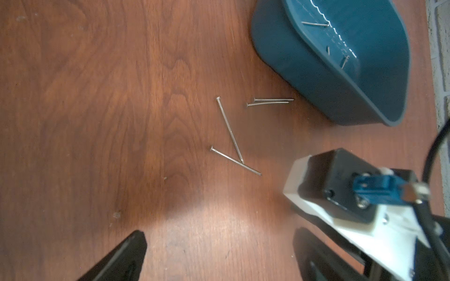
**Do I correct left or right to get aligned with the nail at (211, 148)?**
left

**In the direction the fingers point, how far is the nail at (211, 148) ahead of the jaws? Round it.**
0.08 m

